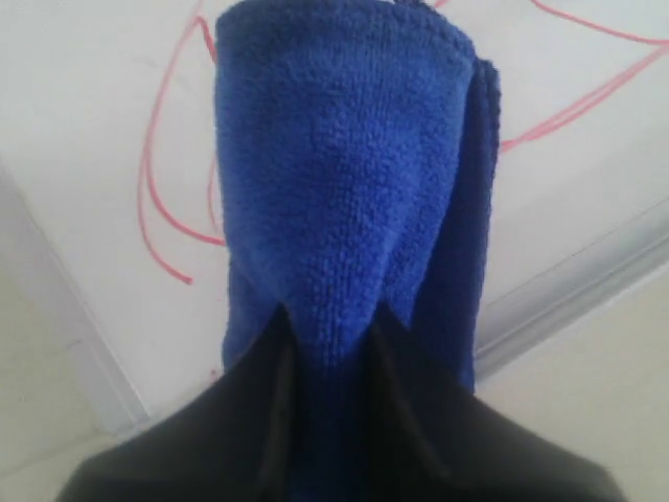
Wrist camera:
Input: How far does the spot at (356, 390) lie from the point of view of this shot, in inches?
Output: That's 4.2 in.
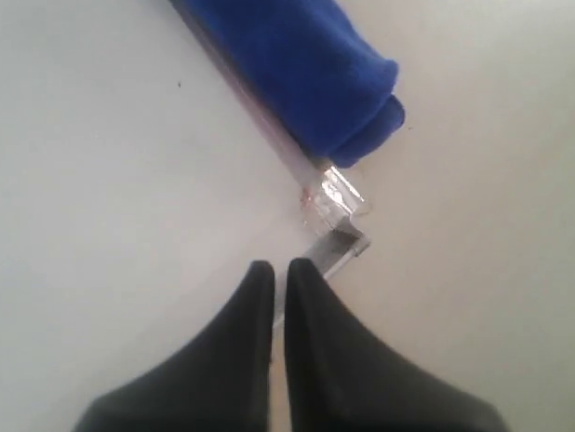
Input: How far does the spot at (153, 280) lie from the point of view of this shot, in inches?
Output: That's 9.2 in.
